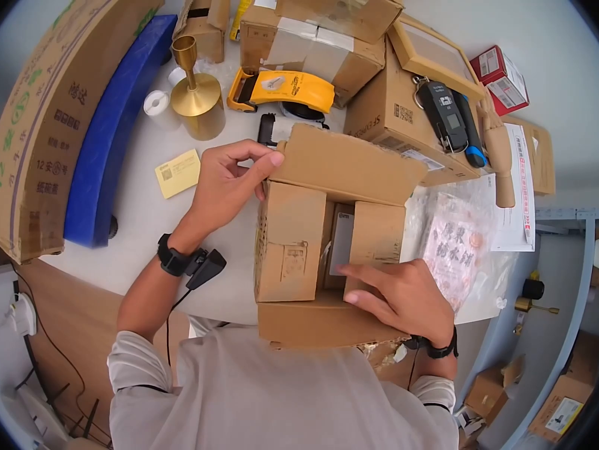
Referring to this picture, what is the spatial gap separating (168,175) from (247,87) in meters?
0.191

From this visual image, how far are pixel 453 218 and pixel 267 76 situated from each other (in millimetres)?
422

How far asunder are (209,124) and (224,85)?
87 mm

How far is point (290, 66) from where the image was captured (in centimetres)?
29.4

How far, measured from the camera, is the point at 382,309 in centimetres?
23.9

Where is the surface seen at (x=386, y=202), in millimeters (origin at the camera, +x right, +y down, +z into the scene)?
(122, -31, 307)

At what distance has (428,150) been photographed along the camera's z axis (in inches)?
10.43

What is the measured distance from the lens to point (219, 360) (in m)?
0.259

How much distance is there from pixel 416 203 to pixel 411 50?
0.966 ft

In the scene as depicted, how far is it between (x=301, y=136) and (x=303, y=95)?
0.376ft

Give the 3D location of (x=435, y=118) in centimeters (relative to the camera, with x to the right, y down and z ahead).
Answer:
(18.1, -14.1, 24.2)

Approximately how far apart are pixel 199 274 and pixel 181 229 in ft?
0.242

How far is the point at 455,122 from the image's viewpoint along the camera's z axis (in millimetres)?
241

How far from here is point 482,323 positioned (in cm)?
63.3

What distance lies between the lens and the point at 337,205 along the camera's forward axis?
37.8 cm

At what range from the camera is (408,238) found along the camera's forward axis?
42.4cm

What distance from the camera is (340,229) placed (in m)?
0.373

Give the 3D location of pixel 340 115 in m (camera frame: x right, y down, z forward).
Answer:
(0.078, -0.204, 0.391)
